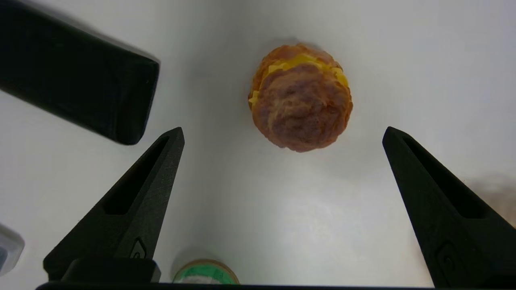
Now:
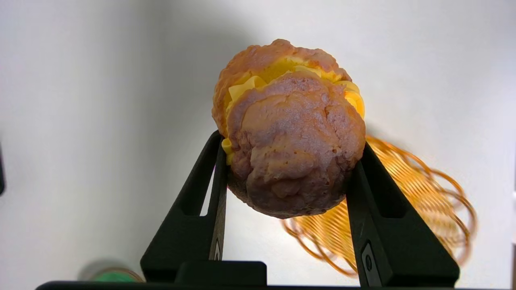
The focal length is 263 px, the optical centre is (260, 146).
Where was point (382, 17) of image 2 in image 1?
out of view
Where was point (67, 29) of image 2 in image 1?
out of view
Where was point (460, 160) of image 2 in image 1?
out of view
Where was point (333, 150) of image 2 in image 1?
moved
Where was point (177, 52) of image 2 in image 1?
[395, 62]
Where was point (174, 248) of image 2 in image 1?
on the gripper
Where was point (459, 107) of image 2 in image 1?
out of view
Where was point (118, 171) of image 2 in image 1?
[269, 166]
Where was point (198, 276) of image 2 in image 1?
on the gripper
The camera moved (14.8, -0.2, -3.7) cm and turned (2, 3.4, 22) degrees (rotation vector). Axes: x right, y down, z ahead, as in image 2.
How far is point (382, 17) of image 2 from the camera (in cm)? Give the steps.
Same point in image 1: out of view, so can't triangulate
Estimated depth ≈ 26.5 cm
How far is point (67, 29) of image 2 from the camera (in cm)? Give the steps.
Same point in image 1: out of view, so can't triangulate
Estimated depth ≈ 25.3 cm
